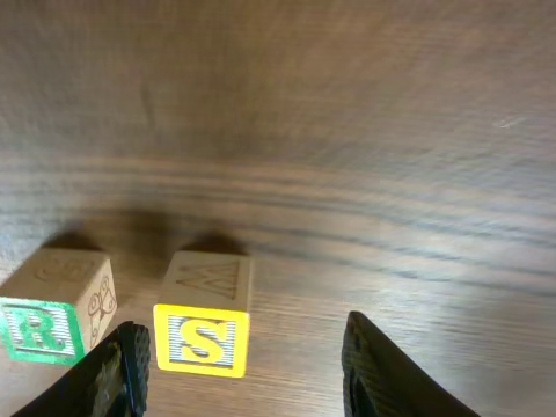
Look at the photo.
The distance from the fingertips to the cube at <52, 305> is 0.065 metres.
